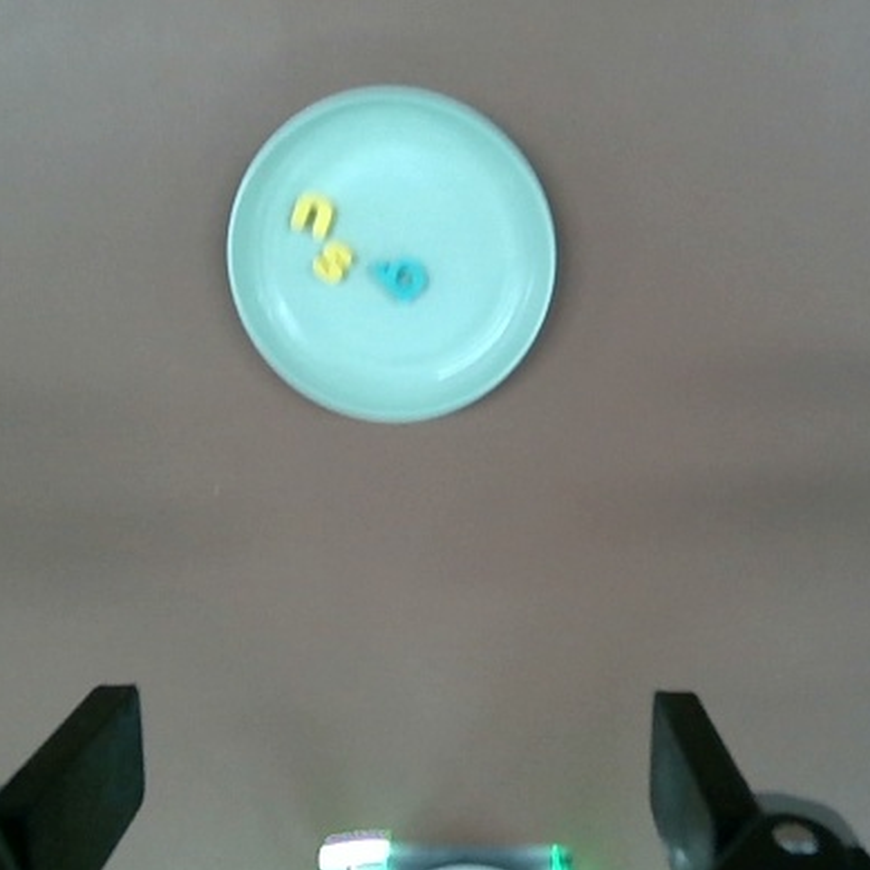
Prompt: teleop here, will the blue plate @ (428, 188) fit between the pads at 330 mm open? Reply YES or NO.
Response: YES.

